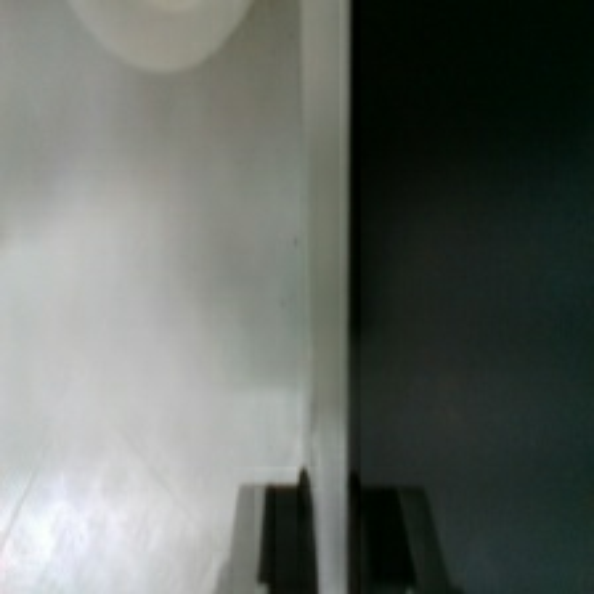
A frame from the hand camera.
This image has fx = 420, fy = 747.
Input: what depth is point 571,285 at
Report lengths in cm.
Output: Around 10.2cm.
Input: Work out how far point 555,529 is from the camera's viewpoint. Report lengths in cm.
Output: Around 11.8cm.
Input: Give the depth of point 460,529 relative to the camera. Report lengths in cm.
Output: Around 11.7cm.
Input: What is the depth value of point 518,481? Report lengths in cm.
Output: Around 11.4cm.
Input: i need the depth for point 574,478
Report lengths in cm.
Output: Around 11.5cm.
Input: For this image, determine the depth of point 478,417. Report lengths in cm.
Output: Around 11.0cm.
Input: Looking at this photo, what's the depth of point 568,518? Report lengths in cm.
Output: Around 11.7cm.
Input: Based on this photo, what's the distance between point 460,529 and point 555,529? Report lengths in cm.
Output: Around 2.7cm.
